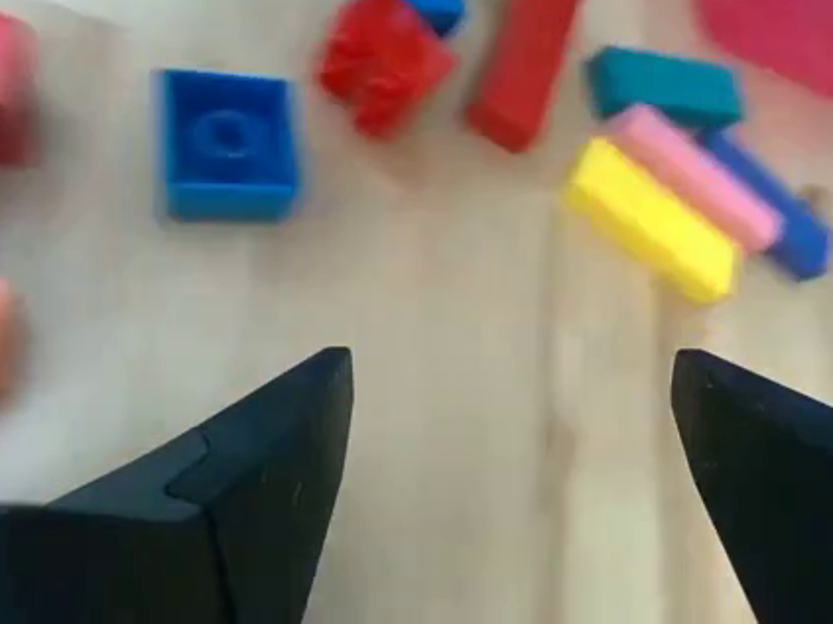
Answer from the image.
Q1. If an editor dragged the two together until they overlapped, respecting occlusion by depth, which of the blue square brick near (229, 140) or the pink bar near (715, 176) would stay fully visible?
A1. The blue square brick

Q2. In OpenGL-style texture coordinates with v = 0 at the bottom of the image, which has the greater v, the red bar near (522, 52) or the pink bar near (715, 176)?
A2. The red bar

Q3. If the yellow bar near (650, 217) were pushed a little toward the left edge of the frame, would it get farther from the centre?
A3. No

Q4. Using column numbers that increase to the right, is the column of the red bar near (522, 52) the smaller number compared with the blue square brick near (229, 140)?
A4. No

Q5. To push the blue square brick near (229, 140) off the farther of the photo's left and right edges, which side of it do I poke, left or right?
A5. Left

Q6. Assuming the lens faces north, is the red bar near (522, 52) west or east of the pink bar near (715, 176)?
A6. West

